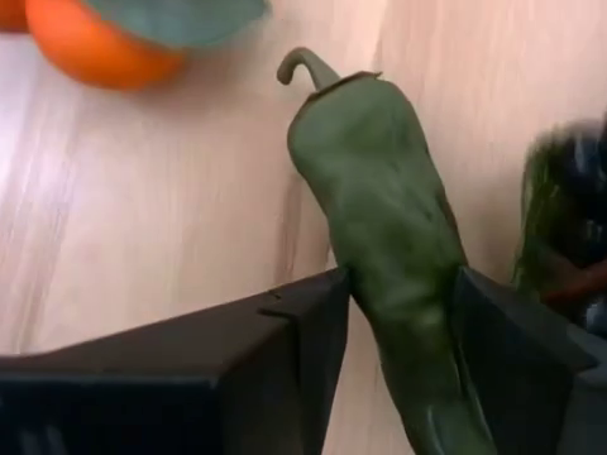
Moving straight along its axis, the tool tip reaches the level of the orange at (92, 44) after 1.3 cm.
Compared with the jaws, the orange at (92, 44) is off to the left.
